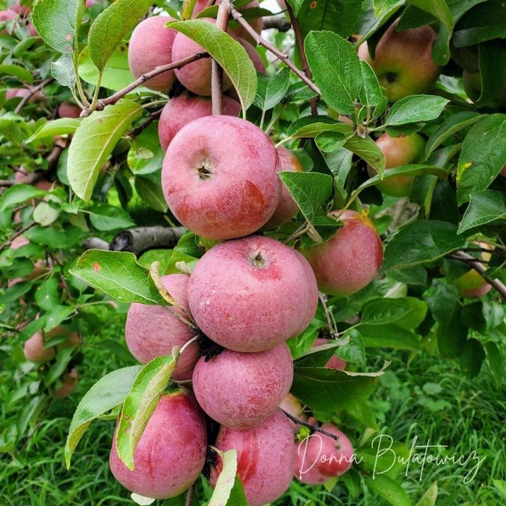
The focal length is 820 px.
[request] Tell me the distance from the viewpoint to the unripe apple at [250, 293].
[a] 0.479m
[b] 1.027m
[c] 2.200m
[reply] [a] 0.479m
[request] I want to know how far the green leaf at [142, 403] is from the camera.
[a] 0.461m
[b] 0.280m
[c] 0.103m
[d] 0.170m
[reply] [a] 0.461m
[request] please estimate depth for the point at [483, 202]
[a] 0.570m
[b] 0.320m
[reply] [a] 0.570m
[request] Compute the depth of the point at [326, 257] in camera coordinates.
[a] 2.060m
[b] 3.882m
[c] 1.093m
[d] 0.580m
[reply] [d] 0.580m
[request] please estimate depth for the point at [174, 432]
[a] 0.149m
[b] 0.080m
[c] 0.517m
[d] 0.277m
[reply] [c] 0.517m
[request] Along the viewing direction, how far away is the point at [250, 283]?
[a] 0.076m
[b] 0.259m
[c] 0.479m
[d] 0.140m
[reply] [c] 0.479m
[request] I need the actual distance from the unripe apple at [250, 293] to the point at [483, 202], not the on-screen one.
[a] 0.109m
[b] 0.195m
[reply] [b] 0.195m
